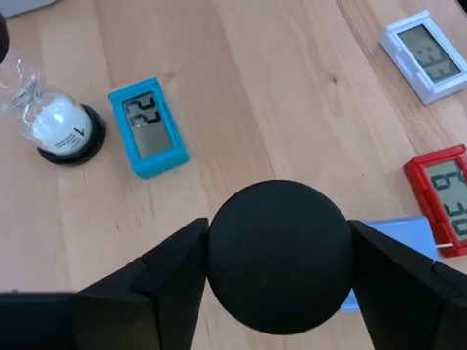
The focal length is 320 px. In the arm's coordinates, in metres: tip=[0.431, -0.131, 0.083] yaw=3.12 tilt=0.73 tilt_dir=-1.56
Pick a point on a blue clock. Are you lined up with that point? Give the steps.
Blue clock: at (148, 122)
Spot straight below the gripper: (275, 232)
Error right in the image: about -0.077 m
Error up in the image: about 0.088 m
Image right, in the arm's axes = (cos(yaw), sin(yaw)) = (cos(3.12), sin(3.12)) = (-1.000, 0.022)
Image up, in the arm's axes = (-sin(yaw), cos(yaw)) = (-0.022, -1.000)
Move = error right * image right + error up * image up = -0.077 * (-1.000, 0.022) + 0.088 * (-0.022, -1.000) = (0.075, -0.090) m
Goal = tip + move = (0.431, -0.131) + (0.075, -0.090) = (0.506, -0.221) m
Length of the move = sqrt(0.075^2 + (-0.090)^2) = 0.117 m
Lined up (within 0.02 m)? 0.117 >= 0.02, so no
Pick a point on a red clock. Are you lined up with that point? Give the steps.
Red clock: at (457, 198)
Spot straight below the gripper: (275, 232)
Error right in the image: about 0.114 m
Error up in the image: about 0.034 m
Image right, in the arm's axes = (cos(yaw), sin(yaw)) = (cos(3.12), sin(3.12)) = (-1.000, 0.022)
Image up, in the arm's axes = (-sin(yaw), cos(yaw)) = (-0.022, -1.000)
Move = error right * image right + error up * image up = 0.114 * (-1.000, 0.022) + 0.034 * (-0.022, -1.000) = (-0.115, -0.031) m
Goal = tip + move = (0.431, -0.131) + (-0.115, -0.031) = (0.316, -0.162) m
Length of the move = sqrt((-0.115)^2 + (-0.031)^2) = 0.119 m
Lined up (within 0.02 m)? 0.119 >= 0.02, so no
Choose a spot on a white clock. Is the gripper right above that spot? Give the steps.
White clock: at (428, 56)
Spot straight below the gripper: (275, 232)
Error right in the image: about 0.116 m
Error up in the image: about 0.137 m
Image right, in the arm's axes = (cos(yaw), sin(yaw)) = (cos(3.12), sin(3.12)) = (-1.000, 0.022)
Image up, in the arm's axes = (-sin(yaw), cos(yaw)) = (-0.022, -1.000)
Move = error right * image right + error up * image up = 0.116 * (-1.000, 0.022) + 0.137 * (-0.022, -1.000) = (-0.119, -0.134) m
Goal = tip + move = (0.431, -0.131) + (-0.119, -0.134) = (0.312, -0.265) m
Length of the move = sqrt((-0.119)^2 + (-0.134)^2) = 0.179 m
Lined up (within 0.02 m)? 0.179 >= 0.02, so no
